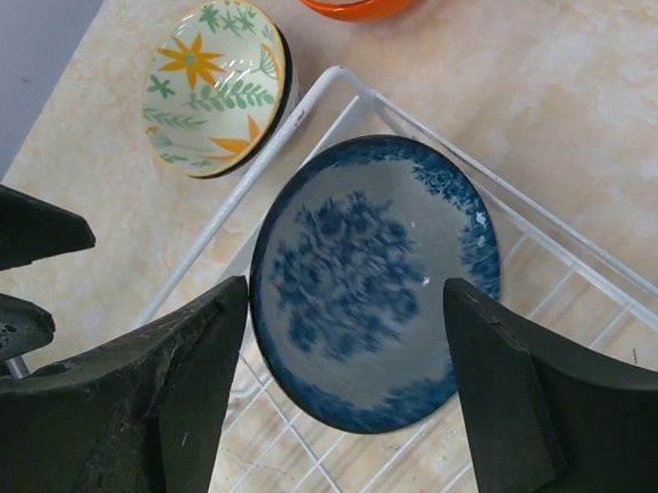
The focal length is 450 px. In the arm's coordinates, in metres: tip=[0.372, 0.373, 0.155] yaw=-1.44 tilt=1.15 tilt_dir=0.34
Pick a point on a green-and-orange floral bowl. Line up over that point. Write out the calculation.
Green-and-orange floral bowl: at (214, 92)
Where the gripper would land: (444, 304)
Error right in the image ~ -0.163 m
Error up in the image ~ 0.163 m
Image right, in the arm's axes = (cos(yaw), sin(yaw)) = (cos(-1.44), sin(-1.44)) = (0.130, -0.991)
Image up, in the arm's axes = (-sin(yaw), cos(yaw)) = (0.991, 0.130)
Move = error right * image right + error up * image up = -0.163 * (0.130, -0.991) + 0.163 * (0.991, 0.130) = (0.140, 0.183) m
New position = tip + move = (0.372, 0.373) + (0.140, 0.183) = (0.512, 0.556) m
Distance to move = sqrt(0.140**2 + 0.183**2) = 0.230 m
Lined up to begin with (within 0.02 m)? 0.230 >= 0.02, so no
